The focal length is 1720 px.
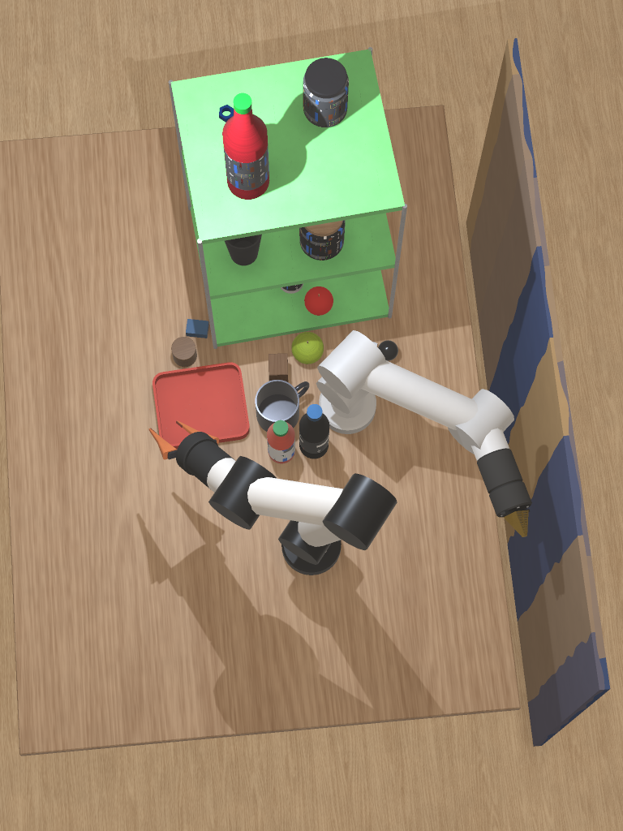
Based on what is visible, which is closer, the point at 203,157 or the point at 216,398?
the point at 203,157

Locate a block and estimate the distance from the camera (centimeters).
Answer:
(197, 328), 356.3 centimeters

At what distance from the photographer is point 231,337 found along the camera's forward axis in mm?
3561

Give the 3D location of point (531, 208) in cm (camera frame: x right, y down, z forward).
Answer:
(43.6, -40.9, 339.9)

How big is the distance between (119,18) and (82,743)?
6.907ft

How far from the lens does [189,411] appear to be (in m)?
3.529

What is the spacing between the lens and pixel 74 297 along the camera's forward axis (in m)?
3.605

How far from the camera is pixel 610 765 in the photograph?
4005 millimetres

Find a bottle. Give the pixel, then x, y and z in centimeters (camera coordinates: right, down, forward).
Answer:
[281, 441], at (-6.0, 5.2, 337.6)

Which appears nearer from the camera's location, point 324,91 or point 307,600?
point 324,91

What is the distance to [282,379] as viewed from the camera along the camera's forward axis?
11.557ft

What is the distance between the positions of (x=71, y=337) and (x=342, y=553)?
0.727m

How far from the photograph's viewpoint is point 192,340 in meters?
3.528

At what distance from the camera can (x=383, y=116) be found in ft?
10.191

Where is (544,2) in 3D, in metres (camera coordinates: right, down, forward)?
(0.625, -1.108, 4.597)

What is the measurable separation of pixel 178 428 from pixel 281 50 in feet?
4.747

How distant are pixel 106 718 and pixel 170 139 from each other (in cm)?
124.8

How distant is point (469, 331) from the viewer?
358.6 cm

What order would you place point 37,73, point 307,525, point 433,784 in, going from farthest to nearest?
1. point 37,73
2. point 433,784
3. point 307,525
